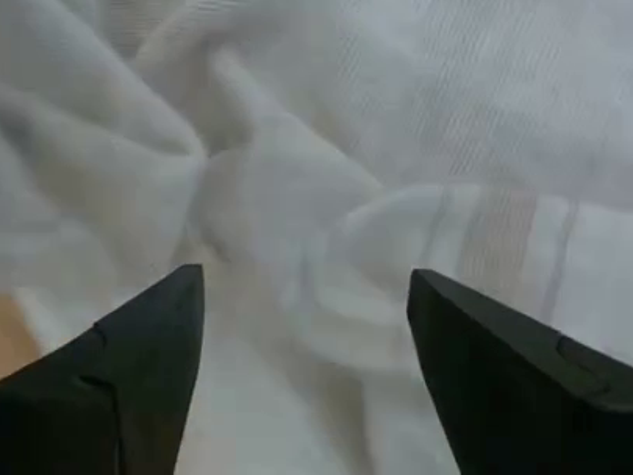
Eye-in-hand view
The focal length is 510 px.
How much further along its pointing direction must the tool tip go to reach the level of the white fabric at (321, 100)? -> 7.6 cm
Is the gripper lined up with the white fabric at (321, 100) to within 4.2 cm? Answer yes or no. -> yes
